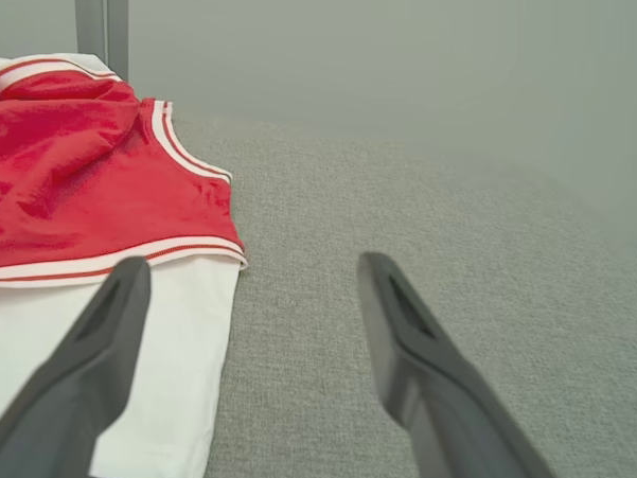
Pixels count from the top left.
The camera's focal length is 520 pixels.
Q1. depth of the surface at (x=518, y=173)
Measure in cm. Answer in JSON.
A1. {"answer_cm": 50}

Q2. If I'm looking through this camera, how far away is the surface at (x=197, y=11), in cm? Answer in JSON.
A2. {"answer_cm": 72}

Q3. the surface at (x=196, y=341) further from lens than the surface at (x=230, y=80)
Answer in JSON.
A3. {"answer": false}

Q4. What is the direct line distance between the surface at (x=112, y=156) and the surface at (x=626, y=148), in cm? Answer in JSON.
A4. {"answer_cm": 85}

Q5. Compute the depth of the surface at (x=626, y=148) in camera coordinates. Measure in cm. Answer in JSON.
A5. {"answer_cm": 91}

